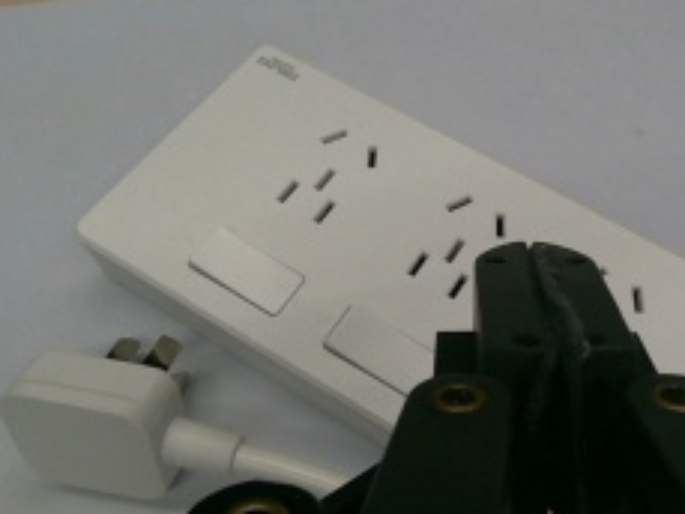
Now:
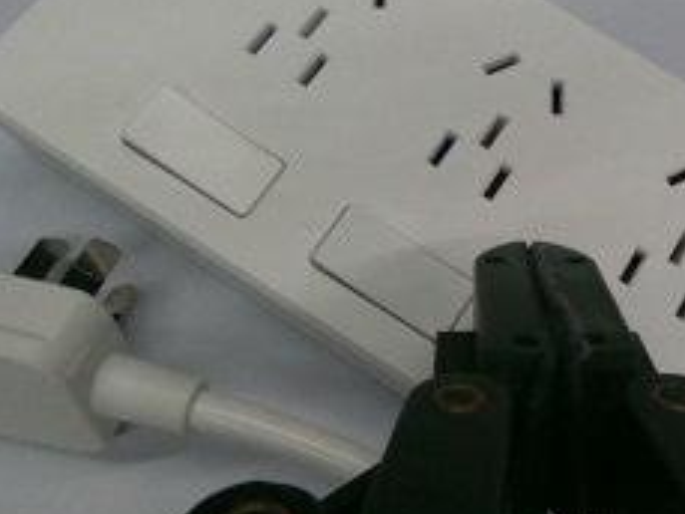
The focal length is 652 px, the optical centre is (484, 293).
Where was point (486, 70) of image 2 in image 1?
[448, 208]
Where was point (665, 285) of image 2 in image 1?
hidden
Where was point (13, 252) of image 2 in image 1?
[100, 348]
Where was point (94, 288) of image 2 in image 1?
[165, 369]
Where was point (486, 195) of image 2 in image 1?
[450, 296]
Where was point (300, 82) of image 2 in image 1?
[315, 220]
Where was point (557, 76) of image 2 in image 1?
[500, 210]
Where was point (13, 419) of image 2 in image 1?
[99, 471]
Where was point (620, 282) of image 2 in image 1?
hidden
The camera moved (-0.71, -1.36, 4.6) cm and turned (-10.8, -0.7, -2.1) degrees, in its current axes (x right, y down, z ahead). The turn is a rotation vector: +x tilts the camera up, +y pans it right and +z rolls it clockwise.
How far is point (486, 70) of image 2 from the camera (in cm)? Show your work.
Same point in image 1: (448, 208)
Lens distortion: small
Corrected for the turn = (448, 208) rotated by (10.8, 0.7, 2.1) degrees = (460, 77)
Shift in x = 460 − 486 = -26 px
Pixels from centre = 460 − 484 = -24 px
Depth = (focal length × move right − pixels from centre × move ahead) / shift = (652 × (-0.71) − (-24) × 4.6) / (-26) = (-462.92 − (-110.4)) / (-26) = -352.52 / (-26) = 13.6 cm
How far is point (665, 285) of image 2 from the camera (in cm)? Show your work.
Same point in image 1: hidden, so can't triangulate
Depth ≈ 12.4 cm
